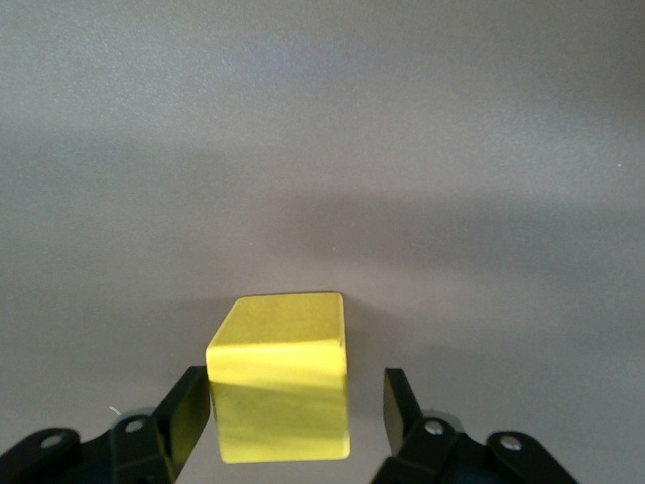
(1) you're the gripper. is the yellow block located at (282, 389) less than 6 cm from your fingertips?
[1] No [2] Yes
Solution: [2]
